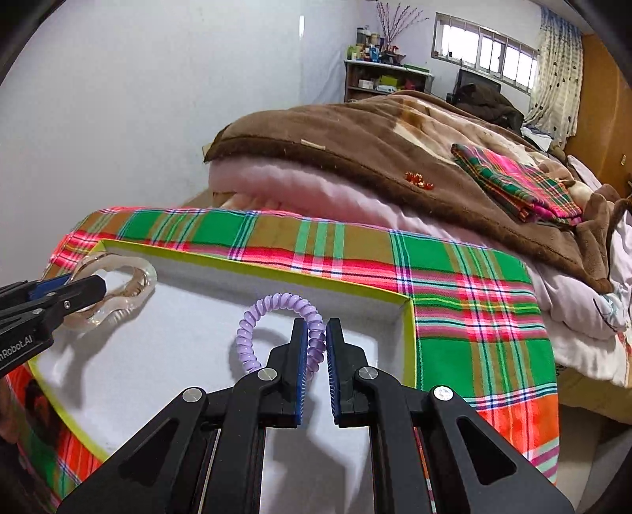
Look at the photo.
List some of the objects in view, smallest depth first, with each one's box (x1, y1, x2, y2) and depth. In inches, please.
- white box: [30, 240, 416, 514], 4.2 in
- red hair clip: [405, 172, 434, 190], 14.2 in
- brown blanket: [205, 92, 632, 293], 16.5 in
- white box: [358, 79, 373, 90], 65.1 in

